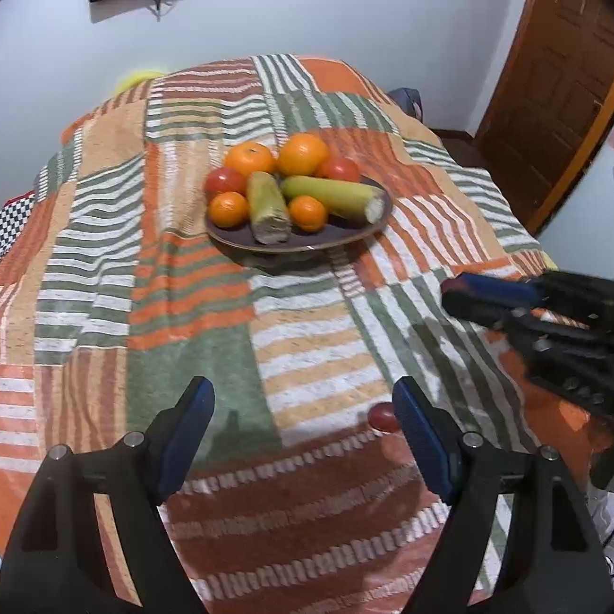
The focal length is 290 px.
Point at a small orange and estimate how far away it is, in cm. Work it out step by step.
Position in the image: (307, 212)
Opposite edges: (289, 203), (325, 223)
Size in the image = sqrt((325 - 289)^2 + (223 - 203)^2) = 41 px
Actual size: about 3.6 cm
Distance from the camera = focal length * actual size / size in the image = 290 * 3.6 / 41 = 25.5 cm
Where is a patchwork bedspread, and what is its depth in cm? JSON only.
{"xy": [76, 359], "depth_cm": 17.6}
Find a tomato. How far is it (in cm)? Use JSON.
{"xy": [223, 180], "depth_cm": 26.9}
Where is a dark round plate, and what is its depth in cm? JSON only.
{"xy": [333, 229], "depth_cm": 26.6}
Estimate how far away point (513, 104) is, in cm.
119.9
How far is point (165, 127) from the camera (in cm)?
32.8
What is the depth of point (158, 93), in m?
0.337
